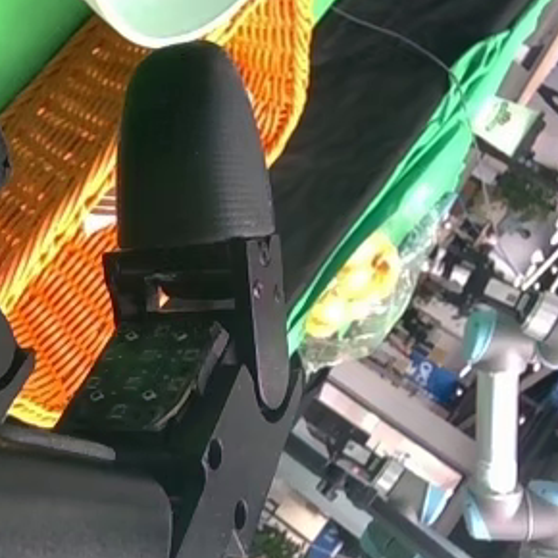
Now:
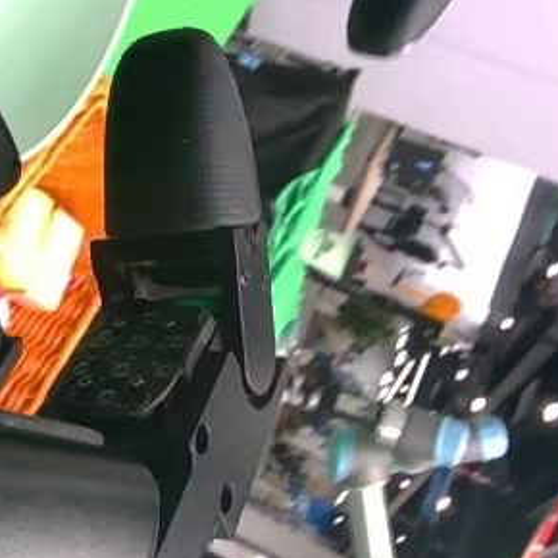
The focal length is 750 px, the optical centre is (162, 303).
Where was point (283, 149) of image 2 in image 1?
[472, 6]
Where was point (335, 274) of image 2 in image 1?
[508, 150]
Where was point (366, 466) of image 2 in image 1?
[503, 352]
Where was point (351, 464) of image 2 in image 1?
[487, 349]
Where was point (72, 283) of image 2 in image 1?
hidden
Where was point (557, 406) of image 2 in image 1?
out of view
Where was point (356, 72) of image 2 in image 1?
out of view
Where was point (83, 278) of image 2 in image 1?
hidden
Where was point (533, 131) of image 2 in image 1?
out of view
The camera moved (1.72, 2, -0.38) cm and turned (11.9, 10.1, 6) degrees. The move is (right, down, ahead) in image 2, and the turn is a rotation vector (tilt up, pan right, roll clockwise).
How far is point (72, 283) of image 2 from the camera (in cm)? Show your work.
In image 1: hidden, so can't triangulate
Depth by eye: about 56.1 cm
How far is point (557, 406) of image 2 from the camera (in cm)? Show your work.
In image 1: out of view, so can't triangulate
Depth by eye: about 557.0 cm
